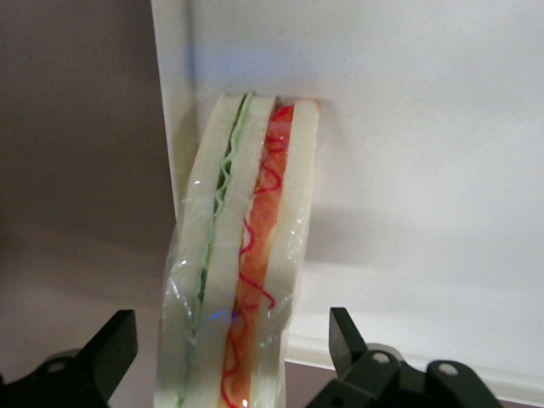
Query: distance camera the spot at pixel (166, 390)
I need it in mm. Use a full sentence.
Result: The spot at pixel (166, 390) appears at a camera distance of 121 millimeters.
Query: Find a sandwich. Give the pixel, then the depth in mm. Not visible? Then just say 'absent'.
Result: (240, 255), 126 millimeters
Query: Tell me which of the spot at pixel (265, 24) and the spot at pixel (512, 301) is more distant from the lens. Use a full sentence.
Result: Depth comparison of the spot at pixel (265, 24) and the spot at pixel (512, 301): the farther is the spot at pixel (512, 301).
